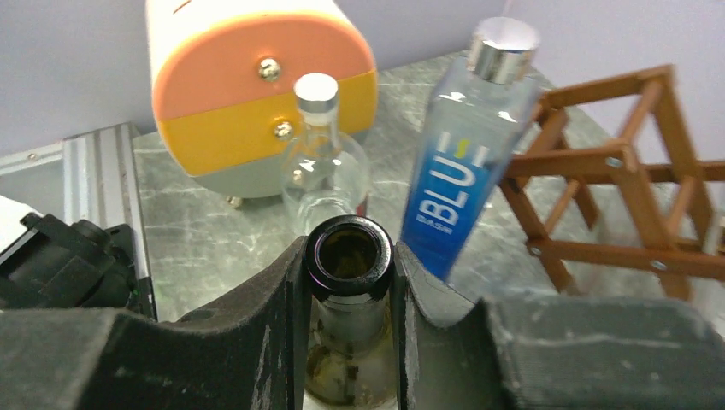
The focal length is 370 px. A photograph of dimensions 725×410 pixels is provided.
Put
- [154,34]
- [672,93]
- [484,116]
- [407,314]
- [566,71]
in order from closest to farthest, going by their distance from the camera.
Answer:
[407,314] < [484,116] < [672,93] < [154,34] < [566,71]

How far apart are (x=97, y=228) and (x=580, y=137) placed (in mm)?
658

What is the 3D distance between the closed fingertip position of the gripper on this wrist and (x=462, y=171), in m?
0.129

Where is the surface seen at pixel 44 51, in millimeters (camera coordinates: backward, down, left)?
(-459, -189, 405)

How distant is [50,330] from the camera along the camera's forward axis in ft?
0.107

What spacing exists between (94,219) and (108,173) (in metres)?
0.078

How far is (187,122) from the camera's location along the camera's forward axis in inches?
13.82

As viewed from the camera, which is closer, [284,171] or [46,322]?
[46,322]

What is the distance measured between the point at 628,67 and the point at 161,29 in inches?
24.43

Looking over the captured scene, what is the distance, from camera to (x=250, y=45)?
318 millimetres

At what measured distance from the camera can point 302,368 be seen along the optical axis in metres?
0.116

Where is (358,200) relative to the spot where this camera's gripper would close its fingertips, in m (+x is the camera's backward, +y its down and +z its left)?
(-0.220, -0.022, 0.005)

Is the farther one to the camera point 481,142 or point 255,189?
point 255,189

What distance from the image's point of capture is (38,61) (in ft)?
1.522

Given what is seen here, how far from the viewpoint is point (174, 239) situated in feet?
1.536

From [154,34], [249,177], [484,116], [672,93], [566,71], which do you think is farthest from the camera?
[566,71]

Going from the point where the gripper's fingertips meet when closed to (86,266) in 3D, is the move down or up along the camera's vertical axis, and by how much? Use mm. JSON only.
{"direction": "down", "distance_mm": 35}

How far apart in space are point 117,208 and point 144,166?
0.247ft

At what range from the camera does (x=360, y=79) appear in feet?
1.295

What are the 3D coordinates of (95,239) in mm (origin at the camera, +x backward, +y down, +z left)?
(-329, 33, 246)

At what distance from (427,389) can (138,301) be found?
1.461 ft

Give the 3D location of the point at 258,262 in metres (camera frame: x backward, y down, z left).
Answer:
(-0.455, 0.073, 0.136)

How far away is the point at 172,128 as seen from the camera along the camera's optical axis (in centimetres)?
35.0

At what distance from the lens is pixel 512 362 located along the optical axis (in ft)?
0.107

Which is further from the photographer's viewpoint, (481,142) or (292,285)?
(481,142)

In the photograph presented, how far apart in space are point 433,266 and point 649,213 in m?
0.183

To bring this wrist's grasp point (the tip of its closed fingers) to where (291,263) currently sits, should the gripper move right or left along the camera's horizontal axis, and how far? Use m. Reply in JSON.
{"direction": "left", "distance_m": 0.018}
